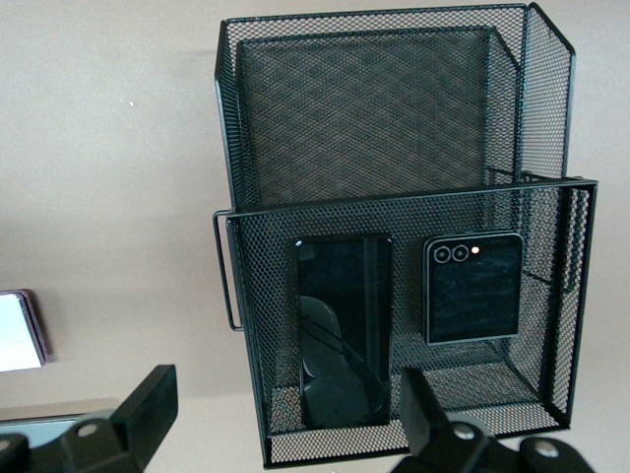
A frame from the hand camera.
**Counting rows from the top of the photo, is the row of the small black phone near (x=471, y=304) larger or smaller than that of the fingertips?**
The row number is smaller for the small black phone near (x=471, y=304).

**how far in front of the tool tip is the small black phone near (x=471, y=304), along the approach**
11.4 centimetres or so.

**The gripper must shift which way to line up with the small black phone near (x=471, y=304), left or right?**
It's right for the small black phone near (x=471, y=304).

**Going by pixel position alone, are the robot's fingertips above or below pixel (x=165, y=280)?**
In the photo, the robot's fingertips are below pixel (x=165, y=280).

